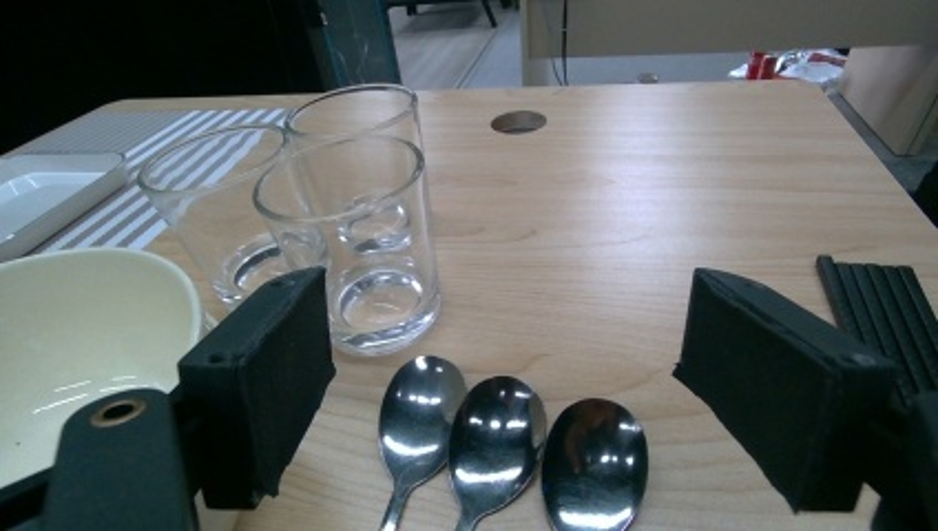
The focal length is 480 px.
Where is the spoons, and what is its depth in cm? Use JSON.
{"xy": [498, 441], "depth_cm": 17.5}
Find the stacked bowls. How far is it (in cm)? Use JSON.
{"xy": [89, 332], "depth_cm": 18.1}
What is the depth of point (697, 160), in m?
0.341
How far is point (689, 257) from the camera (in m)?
0.264
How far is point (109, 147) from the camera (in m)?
0.497
